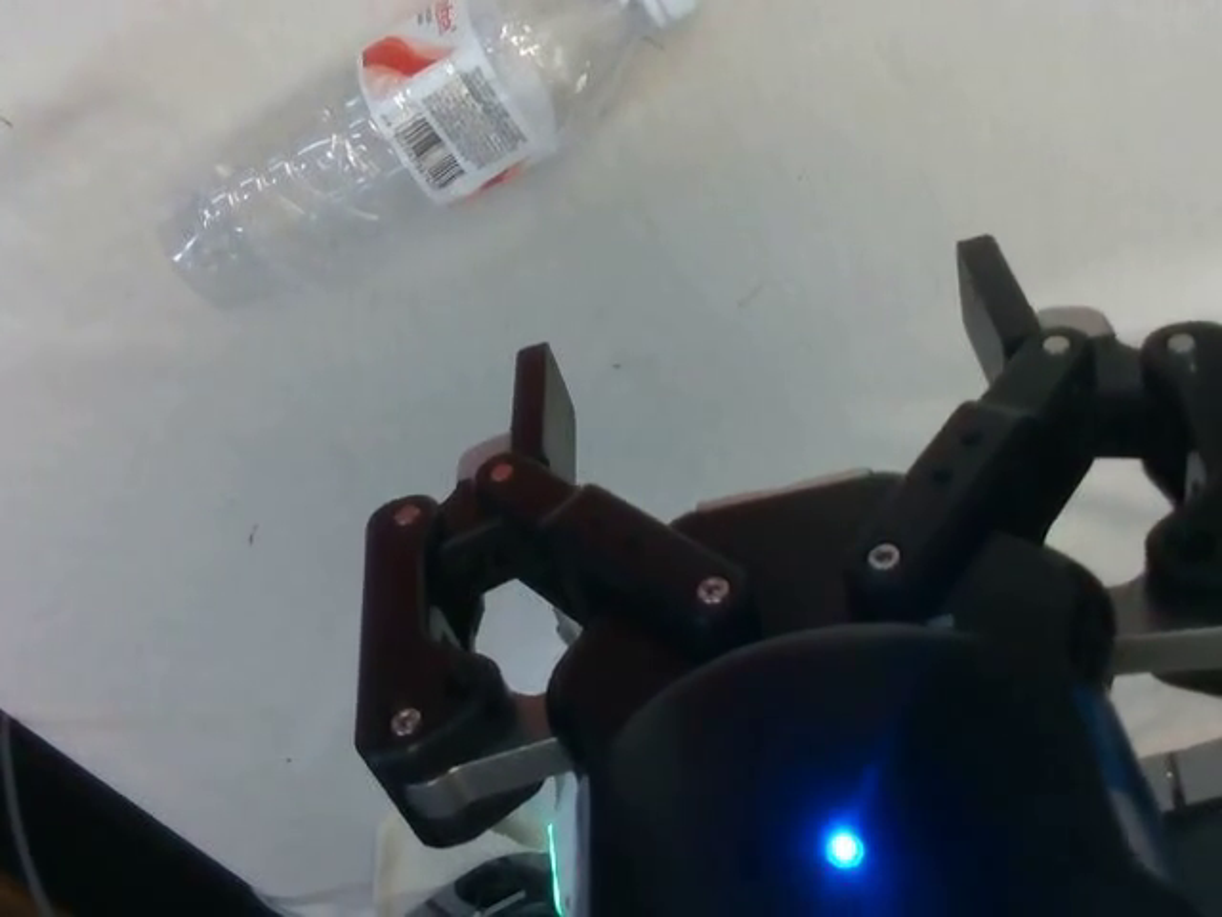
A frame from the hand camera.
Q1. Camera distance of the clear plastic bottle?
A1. 41.7 cm

